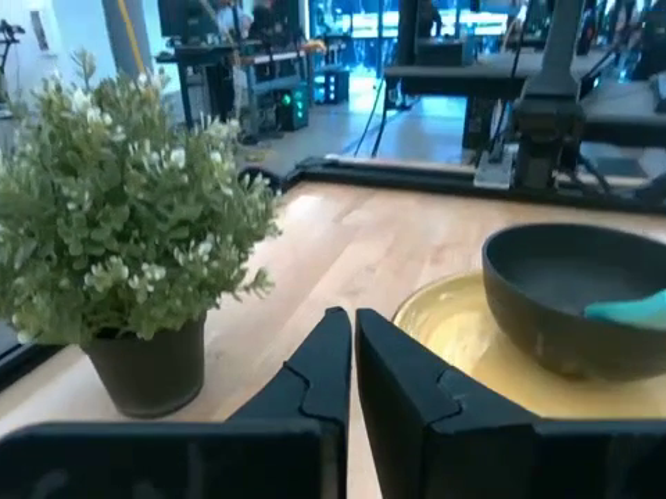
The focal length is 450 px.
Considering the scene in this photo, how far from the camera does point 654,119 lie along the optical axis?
85.5 cm

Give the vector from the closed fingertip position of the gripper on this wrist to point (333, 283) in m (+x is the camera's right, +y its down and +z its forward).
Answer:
(-0.005, 0.014, 0.343)

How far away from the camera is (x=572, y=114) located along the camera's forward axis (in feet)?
1.885

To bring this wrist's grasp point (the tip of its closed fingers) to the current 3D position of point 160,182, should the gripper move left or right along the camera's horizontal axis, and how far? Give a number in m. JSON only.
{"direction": "left", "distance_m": 0.085}

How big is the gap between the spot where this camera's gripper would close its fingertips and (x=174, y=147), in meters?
0.158

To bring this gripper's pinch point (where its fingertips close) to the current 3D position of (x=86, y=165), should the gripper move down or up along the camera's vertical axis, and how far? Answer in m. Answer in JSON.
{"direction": "up", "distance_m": 0.059}

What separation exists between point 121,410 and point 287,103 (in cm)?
452.1

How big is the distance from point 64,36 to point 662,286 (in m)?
5.536

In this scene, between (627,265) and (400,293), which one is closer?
(627,265)

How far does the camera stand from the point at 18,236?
0.631 feet

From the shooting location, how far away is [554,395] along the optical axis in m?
0.302

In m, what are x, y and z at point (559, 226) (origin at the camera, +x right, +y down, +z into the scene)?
(0.187, -0.019, 0.379)

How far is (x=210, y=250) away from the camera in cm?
21.5

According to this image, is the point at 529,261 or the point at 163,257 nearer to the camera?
the point at 163,257

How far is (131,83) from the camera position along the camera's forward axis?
21.5cm

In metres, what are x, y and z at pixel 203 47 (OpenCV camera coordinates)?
(-1.137, -1.766, 3.881)

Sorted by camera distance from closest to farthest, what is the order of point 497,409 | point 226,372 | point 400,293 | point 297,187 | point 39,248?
point 497,409 < point 39,248 < point 226,372 < point 400,293 < point 297,187

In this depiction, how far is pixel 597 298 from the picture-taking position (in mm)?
358

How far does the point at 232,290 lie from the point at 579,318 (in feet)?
0.633

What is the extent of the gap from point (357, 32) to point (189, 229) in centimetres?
490.5

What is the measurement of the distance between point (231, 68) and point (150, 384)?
13.954ft

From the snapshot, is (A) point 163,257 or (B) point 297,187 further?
(B) point 297,187

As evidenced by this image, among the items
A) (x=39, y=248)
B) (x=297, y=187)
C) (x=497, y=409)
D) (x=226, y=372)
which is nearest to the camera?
(x=497, y=409)

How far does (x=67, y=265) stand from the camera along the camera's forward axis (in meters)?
0.201

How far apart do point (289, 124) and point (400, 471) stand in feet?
15.674

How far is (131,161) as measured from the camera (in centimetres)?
20.3

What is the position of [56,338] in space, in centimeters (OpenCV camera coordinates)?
(-12.7, 4.1, 19.9)
